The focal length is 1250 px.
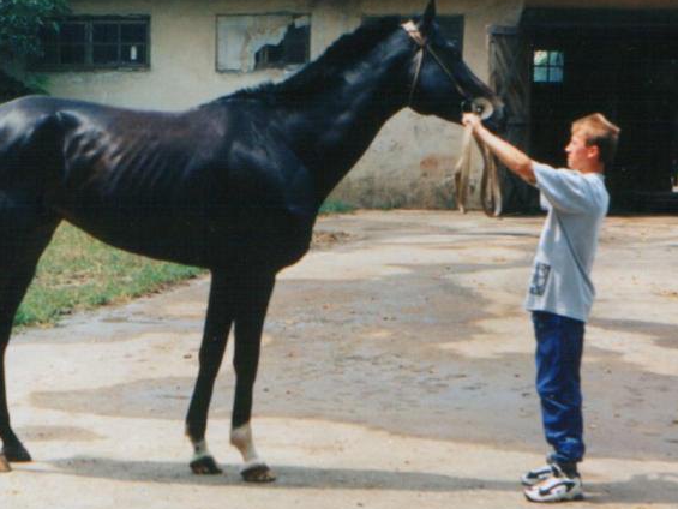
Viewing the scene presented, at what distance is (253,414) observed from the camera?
6406mm

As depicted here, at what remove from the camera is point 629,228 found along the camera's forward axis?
53.8ft

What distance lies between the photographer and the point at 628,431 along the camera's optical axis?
6.23m

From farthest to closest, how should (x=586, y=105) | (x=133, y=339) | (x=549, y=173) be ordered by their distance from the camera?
(x=586, y=105)
(x=133, y=339)
(x=549, y=173)

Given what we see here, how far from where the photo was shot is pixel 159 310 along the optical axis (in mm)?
9646

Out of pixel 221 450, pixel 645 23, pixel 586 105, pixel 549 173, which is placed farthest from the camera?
pixel 586 105

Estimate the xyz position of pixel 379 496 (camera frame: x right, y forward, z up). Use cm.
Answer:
(16, 504, -97)

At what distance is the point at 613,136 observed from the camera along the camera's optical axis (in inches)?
199

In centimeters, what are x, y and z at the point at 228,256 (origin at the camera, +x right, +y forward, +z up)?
(-47, 531, -1)

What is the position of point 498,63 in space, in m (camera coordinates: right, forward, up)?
(2.24, 17.58, 2.68)

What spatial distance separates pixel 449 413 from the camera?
6527 millimetres

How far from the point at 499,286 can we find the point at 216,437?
17.5 feet

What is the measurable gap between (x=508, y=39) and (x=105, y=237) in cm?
1288

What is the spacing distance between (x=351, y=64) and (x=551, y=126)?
52.9 feet

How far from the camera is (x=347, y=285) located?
10.9 metres

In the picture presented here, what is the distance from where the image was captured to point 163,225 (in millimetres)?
5391

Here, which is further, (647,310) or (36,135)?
(647,310)

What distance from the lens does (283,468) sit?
17.9 feet

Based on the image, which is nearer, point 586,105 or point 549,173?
point 549,173

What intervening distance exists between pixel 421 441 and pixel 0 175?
230 cm

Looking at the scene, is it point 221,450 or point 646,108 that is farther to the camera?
point 646,108

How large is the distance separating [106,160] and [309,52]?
538 inches

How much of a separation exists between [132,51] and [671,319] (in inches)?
482
